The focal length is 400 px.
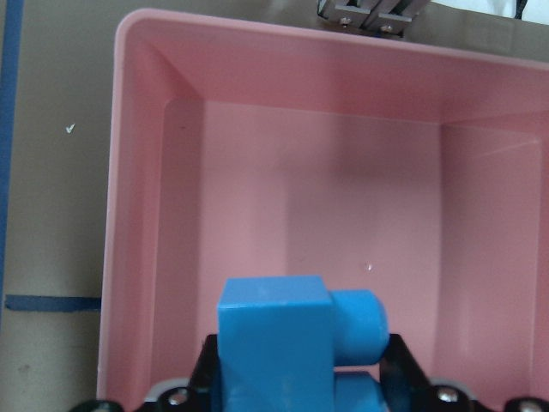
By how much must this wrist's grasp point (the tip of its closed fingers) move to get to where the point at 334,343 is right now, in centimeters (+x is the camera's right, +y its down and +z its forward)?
(0.7, -1.3, -3.1)

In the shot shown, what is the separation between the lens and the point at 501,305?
1.051 ft

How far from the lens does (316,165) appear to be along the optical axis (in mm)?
294

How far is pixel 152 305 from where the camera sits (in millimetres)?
272

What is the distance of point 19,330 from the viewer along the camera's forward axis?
26.2 centimetres

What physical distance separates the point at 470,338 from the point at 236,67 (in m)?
0.270

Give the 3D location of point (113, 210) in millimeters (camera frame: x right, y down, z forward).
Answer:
(-71, 1, 174)

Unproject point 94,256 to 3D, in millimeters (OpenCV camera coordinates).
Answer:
(-123, 33, 270)

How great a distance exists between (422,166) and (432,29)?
10.9cm

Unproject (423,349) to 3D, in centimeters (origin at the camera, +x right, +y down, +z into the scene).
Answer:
(11.4, 11.0, 30.8)

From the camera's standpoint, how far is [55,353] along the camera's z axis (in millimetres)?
266

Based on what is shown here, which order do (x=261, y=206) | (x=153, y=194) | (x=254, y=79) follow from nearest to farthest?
(x=254, y=79), (x=153, y=194), (x=261, y=206)

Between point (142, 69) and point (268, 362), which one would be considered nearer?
point (268, 362)

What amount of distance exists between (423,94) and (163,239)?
0.197 metres

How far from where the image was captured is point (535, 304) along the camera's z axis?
32.5 cm

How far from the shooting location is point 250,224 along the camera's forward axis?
0.936 ft

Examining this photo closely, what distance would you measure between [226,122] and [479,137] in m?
0.202

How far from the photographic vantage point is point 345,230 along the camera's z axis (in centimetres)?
29.8

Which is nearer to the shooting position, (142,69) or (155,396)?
(155,396)

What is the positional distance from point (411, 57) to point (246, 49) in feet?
0.278

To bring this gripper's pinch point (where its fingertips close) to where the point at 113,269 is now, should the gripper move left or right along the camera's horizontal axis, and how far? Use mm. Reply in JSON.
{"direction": "left", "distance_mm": 85}

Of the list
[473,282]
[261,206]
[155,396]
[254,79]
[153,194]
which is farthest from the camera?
[473,282]

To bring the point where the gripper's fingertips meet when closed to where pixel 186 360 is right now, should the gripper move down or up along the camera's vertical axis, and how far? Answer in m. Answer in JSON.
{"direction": "down", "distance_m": 0.049}

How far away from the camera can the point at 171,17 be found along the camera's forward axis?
0.179 m

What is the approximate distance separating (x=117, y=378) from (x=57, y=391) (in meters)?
0.114

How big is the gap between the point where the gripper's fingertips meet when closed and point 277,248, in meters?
0.132

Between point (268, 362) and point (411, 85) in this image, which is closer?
point (268, 362)
